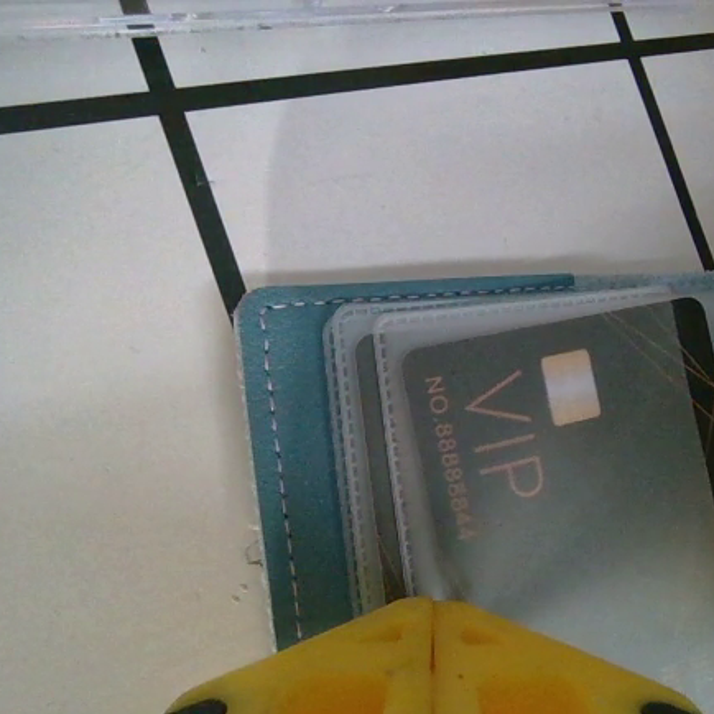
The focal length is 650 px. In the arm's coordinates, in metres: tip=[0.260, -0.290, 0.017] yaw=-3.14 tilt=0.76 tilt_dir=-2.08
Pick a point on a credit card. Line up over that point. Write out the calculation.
Credit card: pixel (555, 494)
Where the gripper would land: (402, 625)
Error right in the picture ≈ 0.017 m
Error up in the picture ≈ 0.020 m
Picture right, in the arm's axes = (cos(yaw), sin(yaw)) = (cos(-3.14), sin(-3.14)) = (-1.000, -0.002)
Picture up, in the arm's axes = (-sin(yaw), cos(yaw)) = (0.002, -1.000)
Move = error right × picture right + error up × picture up = 0.017 × (-1.000, -0.002) + 0.020 × (0.002, -1.000) = (-0.017, -0.020) m
Target = tip + move = (0.260, -0.290) + (-0.017, -0.020) = (0.243, -0.310) m
Distance to move = √((-0.017)² + (-0.020)²) = 0.026 m
Lined up before moving (within 0.02 m)? 0.026 ≥ 0.02, so no
